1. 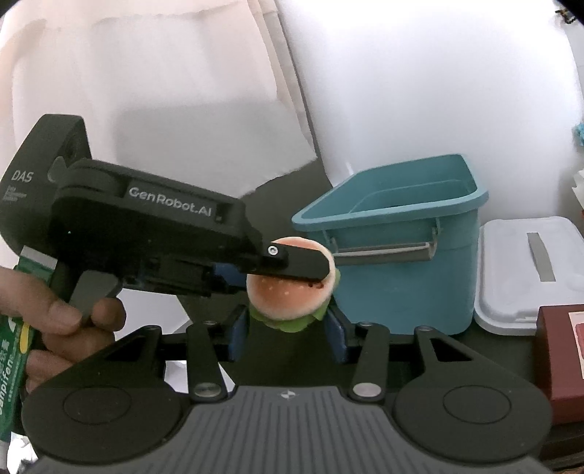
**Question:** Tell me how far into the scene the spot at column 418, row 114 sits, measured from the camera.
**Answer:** That's 42.4 centimetres.

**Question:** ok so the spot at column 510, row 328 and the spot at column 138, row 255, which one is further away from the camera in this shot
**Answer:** Probably the spot at column 510, row 328.

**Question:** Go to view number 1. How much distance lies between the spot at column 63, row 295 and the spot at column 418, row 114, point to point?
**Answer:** I get 55.5 centimetres.

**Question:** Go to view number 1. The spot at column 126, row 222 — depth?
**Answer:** It's 8.8 centimetres away.

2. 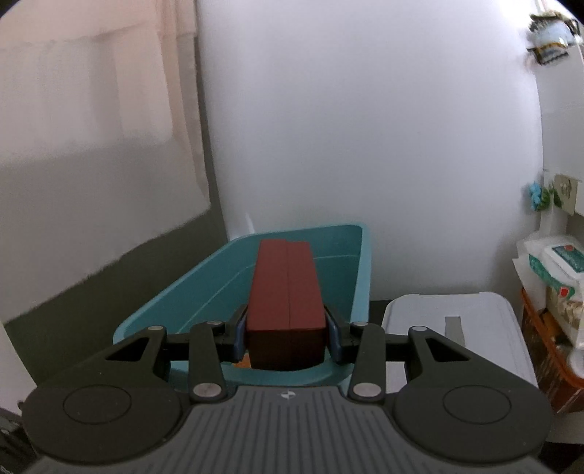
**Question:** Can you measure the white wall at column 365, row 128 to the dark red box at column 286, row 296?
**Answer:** Straight line: 35.0 centimetres.

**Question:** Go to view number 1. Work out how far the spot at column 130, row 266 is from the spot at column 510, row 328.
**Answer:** Just about 30.7 centimetres.

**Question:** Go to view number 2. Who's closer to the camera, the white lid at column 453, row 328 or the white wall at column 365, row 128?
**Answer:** The white lid is nearer.

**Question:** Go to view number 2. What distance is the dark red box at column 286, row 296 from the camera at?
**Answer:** It's 13.4 centimetres away.

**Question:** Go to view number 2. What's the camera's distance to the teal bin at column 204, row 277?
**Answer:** It's about 30.4 centimetres away.

